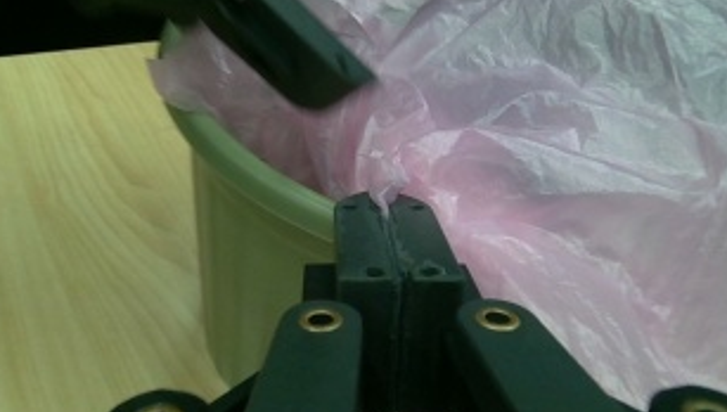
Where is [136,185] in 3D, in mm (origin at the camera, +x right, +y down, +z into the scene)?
(-181, -16, 401)

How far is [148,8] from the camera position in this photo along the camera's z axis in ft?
0.35

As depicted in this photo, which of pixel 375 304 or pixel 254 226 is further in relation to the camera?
pixel 254 226

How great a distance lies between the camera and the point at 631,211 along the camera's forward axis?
5.64 inches

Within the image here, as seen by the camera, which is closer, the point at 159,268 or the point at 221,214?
the point at 221,214

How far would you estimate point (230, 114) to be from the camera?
16.9 cm

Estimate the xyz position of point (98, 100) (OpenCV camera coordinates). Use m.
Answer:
(-0.246, -0.098, 0.462)

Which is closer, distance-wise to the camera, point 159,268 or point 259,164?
point 259,164

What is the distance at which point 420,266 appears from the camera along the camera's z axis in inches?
3.20

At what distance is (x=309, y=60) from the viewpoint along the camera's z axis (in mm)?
102

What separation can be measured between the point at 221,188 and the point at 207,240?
51mm

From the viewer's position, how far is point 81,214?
0.37 metres

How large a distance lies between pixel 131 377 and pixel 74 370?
3.2cm

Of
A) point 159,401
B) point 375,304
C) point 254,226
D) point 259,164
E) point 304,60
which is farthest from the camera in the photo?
point 254,226

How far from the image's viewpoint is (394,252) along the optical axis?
89 mm

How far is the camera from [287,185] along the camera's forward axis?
0.15 meters

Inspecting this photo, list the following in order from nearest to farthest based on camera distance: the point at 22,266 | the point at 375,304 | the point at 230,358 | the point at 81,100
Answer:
1. the point at 375,304
2. the point at 230,358
3. the point at 22,266
4. the point at 81,100

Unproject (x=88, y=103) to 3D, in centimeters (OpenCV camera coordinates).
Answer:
(-25.2, -9.5, 45.7)

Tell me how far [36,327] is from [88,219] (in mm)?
92

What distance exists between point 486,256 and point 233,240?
0.384 feet

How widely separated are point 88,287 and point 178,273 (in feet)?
0.19

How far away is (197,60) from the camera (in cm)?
16.2
